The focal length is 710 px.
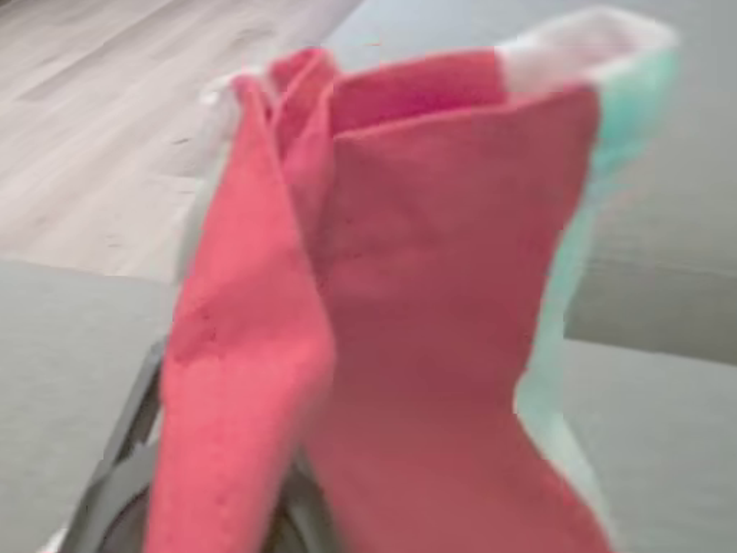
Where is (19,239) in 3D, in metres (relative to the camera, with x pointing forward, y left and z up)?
(1.139, 0.601, 0.068)

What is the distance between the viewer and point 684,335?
0.454m

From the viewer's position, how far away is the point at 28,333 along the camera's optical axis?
340 mm

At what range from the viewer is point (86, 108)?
5.323ft

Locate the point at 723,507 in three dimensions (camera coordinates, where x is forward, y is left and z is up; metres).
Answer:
(0.265, -0.116, -0.078)

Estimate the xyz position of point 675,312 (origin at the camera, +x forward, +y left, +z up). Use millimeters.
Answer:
(454, -171, -21)

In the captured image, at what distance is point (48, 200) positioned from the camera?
125.6cm

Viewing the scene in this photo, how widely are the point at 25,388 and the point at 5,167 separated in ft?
4.171

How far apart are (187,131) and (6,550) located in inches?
52.81

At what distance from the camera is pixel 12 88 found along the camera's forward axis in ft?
5.840

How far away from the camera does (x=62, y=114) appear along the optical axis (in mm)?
1602

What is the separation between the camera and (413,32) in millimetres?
722

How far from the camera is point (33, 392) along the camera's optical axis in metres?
0.297

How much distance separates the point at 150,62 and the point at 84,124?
38.2cm

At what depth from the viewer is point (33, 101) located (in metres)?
1.680
